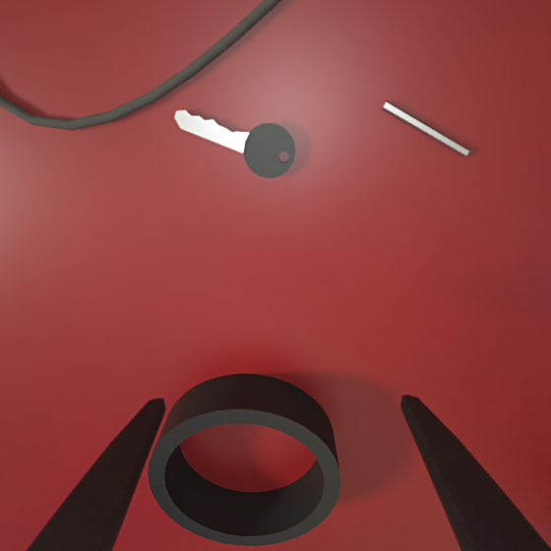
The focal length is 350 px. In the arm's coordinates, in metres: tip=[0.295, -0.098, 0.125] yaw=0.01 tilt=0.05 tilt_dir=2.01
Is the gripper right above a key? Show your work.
Key: pixel (251, 144)
Going straight down, the gripper lands at: (283, 298)
Offset right in the picture ≈ -0.011 m
Offset up in the picture ≈ 0.065 m
Picture right, in the arm's axes = (cos(yaw), sin(yaw)) = (cos(0.01), sin(0.01)) = (1.000, 0.010)
Picture up, in the arm's axes = (-sin(yaw), cos(yaw)) = (-0.010, 1.000)
Move = offset right × picture right + offset up × picture up = -0.011 × (1.000, 0.010) + 0.065 × (-0.010, 1.000) = (-0.012, 0.065) m
New position = tip + move = (0.295, -0.098) + (-0.012, 0.065) = (0.283, -0.033) m
Distance to move = √((-0.012)² + 0.065²) = 0.066 m
Lined up (within 0.02 m)? 0.066 ≥ 0.02, so no
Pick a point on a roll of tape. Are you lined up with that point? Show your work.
Roll of tape: pixel (235, 507)
Going straight down, the gripper lands at: (283, 298)
Offset right in the picture ≈ -0.028 m
Offset up in the picture ≈ -0.124 m
Picture right, in the arm's axes = (cos(yaw), sin(yaw)) = (cos(0.01), sin(0.01)) = (1.000, 0.010)
Picture up, in the arm's axes = (-sin(yaw), cos(yaw)) = (-0.010, 1.000)
Move = offset right × picture right + offset up × picture up = -0.028 × (1.000, 0.010) + (-0.124) × (-0.010, 1.000) = (-0.027, -0.124) m
New position = tip + move = (0.295, -0.098) + (-0.027, -0.124) = (0.268, -0.222) m
Distance to move = √((-0.027)² + (-0.124)²) = 0.127 m
Lined up (within 0.02 m)? 0.127 ≥ 0.02, so no
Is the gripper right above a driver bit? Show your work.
Driver bit: pixel (424, 129)
Going straight down, the gripper lands at: (283, 298)
Offset right in the picture ≈ 0.052 m
Offset up in the picture ≈ 0.068 m
Picture right, in the arm's axes = (cos(yaw), sin(yaw)) = (cos(0.01), sin(0.01)) = (1.000, 0.010)
Picture up, in the arm's axes = (-sin(yaw), cos(yaw)) = (-0.010, 1.000)
Move = offset right × picture right + offset up × picture up = 0.052 × (1.000, 0.010) + 0.068 × (-0.010, 1.000) = (0.051, 0.069) m
New position = tip + move = (0.295, -0.098) + (0.051, 0.069) = (0.346, -0.029) m
Distance to move = √(0.051² + 0.069²) = 0.086 m
Lined up (within 0.02 m)? 0.086 ≥ 0.02, so no
